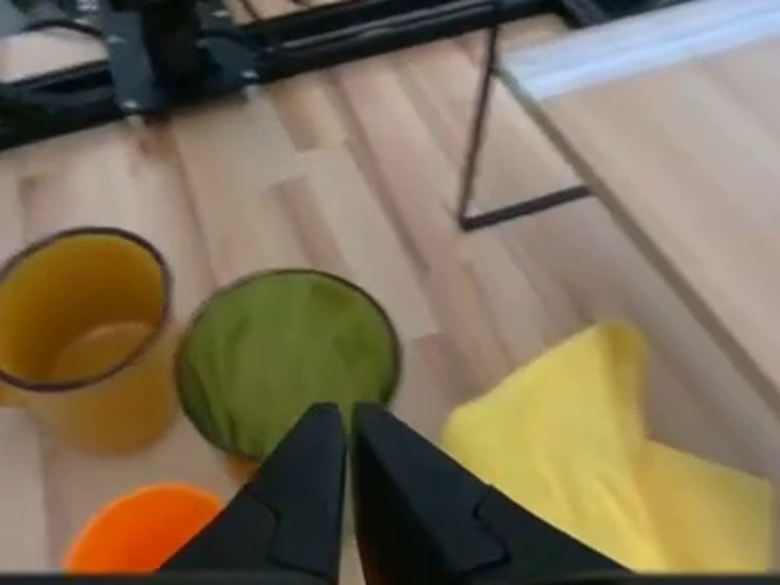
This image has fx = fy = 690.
vertical TCP jog to the yellow cloth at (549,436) in wrist frame ... Down 142 mm
left or right from the jaws to the amber mug ... Left
the yellow cloth left/right from fingers ... Right 133 mm
TCP approach distance the yellow cloth ... 234 mm
the amber mug z-depth ... 451 mm
